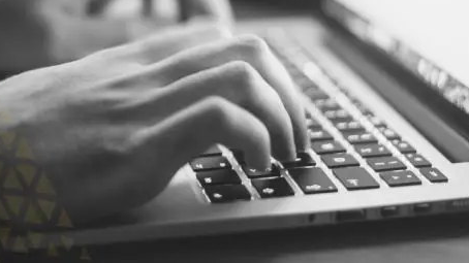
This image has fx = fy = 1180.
The maximum extent of the keyboard key at pixel (312, 181) is roughly 2.2 centimeters.
Between the keyboard key at pixel (312, 181) and the laptop hinge at pixel (405, 102), the lens is nearest to the keyboard key.
From where the picture was taken, the laptop keyboard at pixel (326, 156) is about 52.8 centimeters away.
